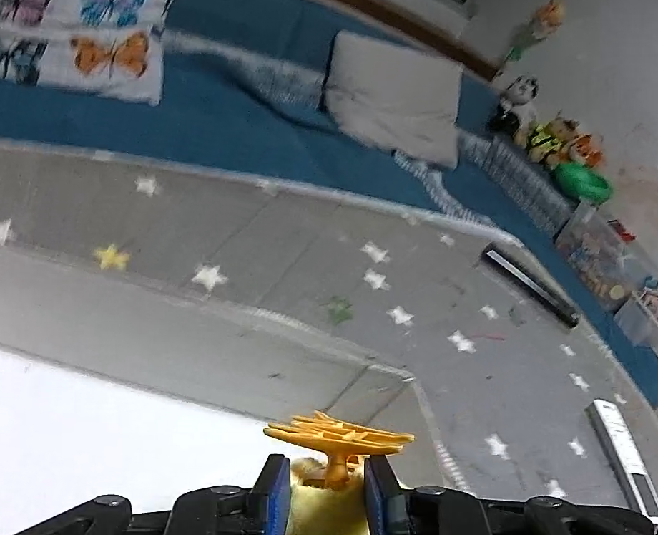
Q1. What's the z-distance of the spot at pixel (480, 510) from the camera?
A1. 8.9cm

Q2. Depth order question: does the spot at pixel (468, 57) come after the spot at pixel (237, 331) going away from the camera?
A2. yes

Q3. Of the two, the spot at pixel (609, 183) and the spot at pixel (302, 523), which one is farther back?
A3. the spot at pixel (609, 183)

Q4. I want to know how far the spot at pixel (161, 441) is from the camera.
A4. 25.9cm

